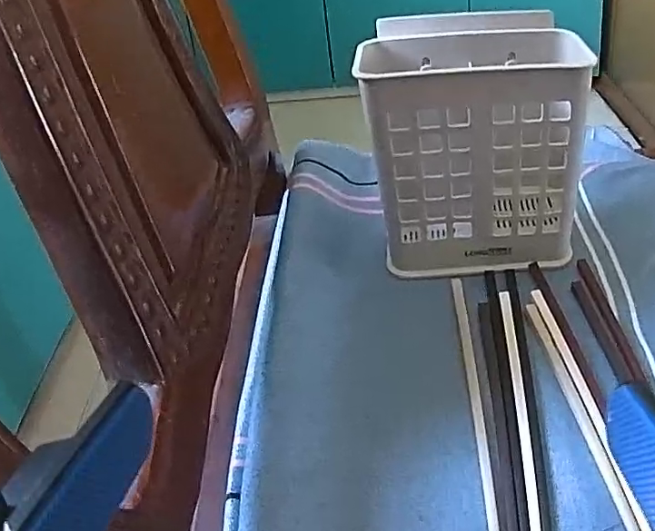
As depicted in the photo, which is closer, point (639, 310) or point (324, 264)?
point (639, 310)

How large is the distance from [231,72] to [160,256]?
24.2 centimetres

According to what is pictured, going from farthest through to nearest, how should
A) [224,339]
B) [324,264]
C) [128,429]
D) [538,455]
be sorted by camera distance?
[324,264] > [224,339] > [538,455] > [128,429]

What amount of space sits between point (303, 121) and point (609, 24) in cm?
105.1

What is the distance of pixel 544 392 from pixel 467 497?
9.1cm

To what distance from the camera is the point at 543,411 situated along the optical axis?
32.4 centimetres

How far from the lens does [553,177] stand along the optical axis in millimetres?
364

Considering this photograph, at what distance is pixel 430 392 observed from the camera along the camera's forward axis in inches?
13.80

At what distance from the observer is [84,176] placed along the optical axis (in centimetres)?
23.4

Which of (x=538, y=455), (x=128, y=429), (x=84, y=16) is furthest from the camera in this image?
(x=538, y=455)

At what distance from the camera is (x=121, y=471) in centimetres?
10.0

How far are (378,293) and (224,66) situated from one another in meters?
0.243

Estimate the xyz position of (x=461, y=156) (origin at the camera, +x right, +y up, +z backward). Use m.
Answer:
(0.089, 0.072, -0.361)

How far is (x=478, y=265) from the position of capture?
422 mm

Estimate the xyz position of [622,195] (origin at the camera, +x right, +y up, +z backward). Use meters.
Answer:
(0.263, 0.061, -0.450)

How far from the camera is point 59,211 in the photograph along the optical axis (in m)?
0.225

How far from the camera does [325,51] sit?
1.682 m

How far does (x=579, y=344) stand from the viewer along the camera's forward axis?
35.6 cm

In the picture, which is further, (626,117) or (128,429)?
(626,117)

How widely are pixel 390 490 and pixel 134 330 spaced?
165mm

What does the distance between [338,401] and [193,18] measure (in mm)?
333

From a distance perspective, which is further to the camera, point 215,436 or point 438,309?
point 438,309

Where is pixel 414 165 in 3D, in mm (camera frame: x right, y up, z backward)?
(59, 68, -372)
